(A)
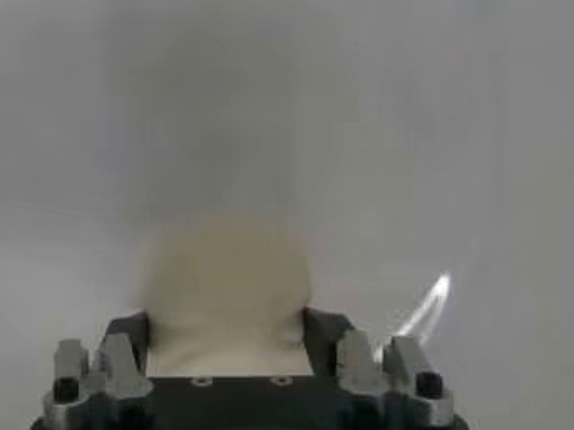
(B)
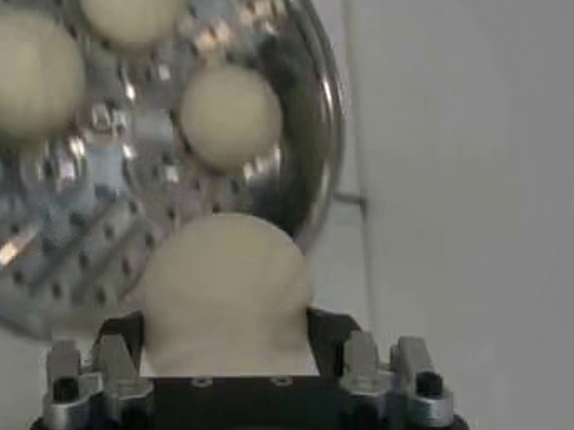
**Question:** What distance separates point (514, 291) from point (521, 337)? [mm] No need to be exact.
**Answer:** ~38 millimeters

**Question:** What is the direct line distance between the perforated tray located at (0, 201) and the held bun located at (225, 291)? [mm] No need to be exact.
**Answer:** ~176 millimeters

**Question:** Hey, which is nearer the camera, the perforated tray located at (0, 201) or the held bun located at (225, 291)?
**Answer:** the held bun

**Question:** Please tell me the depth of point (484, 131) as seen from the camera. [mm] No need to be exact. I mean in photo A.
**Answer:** ~314 millimeters

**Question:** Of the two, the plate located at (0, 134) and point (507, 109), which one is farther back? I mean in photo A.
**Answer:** point (507, 109)

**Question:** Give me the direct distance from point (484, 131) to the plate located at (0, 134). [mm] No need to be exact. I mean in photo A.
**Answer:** ~245 millimeters

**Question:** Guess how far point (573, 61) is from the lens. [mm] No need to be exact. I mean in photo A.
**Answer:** ~344 millimeters

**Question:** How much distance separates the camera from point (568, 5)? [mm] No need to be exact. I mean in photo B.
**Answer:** ~502 millimeters

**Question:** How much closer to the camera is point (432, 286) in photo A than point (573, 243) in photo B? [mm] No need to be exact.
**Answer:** 171 millimeters

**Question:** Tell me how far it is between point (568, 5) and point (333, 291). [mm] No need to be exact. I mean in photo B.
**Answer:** ~341 millimeters

